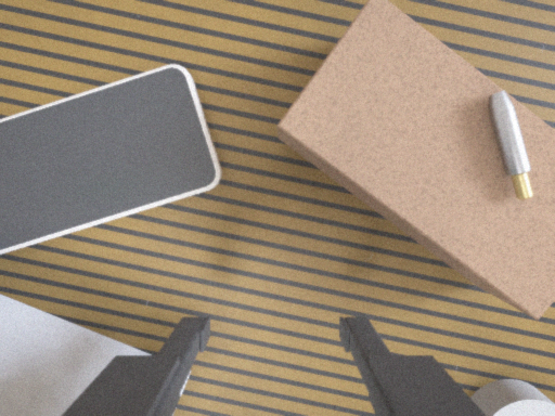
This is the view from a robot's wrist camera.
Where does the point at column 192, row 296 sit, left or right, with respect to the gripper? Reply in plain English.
To reach the point at column 192, row 296, the hand has to go left.

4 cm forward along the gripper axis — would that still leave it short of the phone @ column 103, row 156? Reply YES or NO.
NO

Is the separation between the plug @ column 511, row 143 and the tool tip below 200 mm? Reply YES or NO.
YES

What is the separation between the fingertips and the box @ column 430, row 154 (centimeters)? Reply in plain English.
Straight-line range from the fingertips to the box @ column 430, row 154: 10.2 cm.

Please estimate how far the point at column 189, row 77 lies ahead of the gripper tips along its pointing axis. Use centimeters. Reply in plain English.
The forward distance from the fingertips along the gripper's axis to the point at column 189, row 77 is 2.9 cm.

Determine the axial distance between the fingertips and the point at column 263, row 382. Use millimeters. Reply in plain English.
Along where the gripper points, the separation between its tips and the point at column 263, row 382 is 37 mm.

